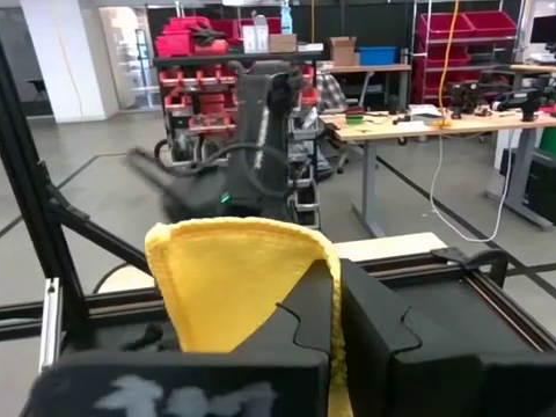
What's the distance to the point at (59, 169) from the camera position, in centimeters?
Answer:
404.7 centimeters
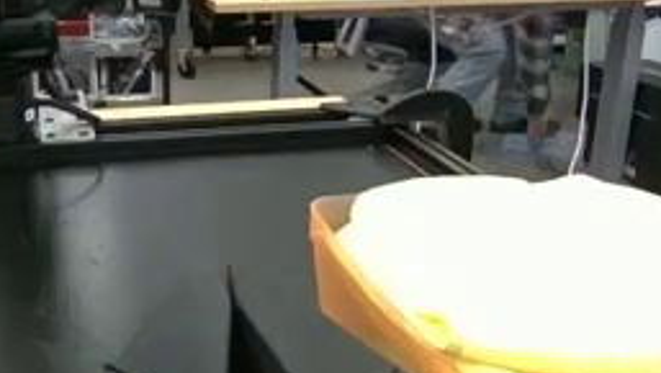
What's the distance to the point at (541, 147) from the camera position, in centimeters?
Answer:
352.2 centimeters
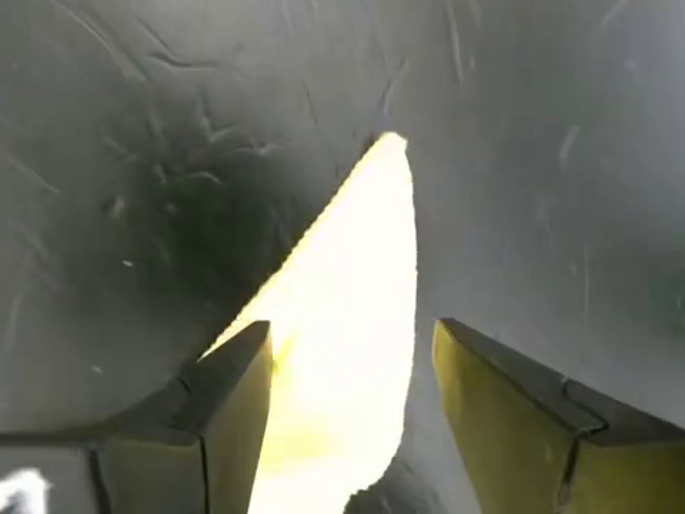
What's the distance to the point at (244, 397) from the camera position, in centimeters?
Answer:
7.6 centimeters
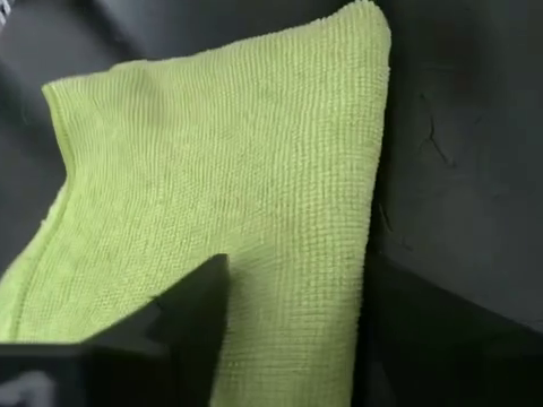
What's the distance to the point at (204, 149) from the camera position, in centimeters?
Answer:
16.5 centimeters
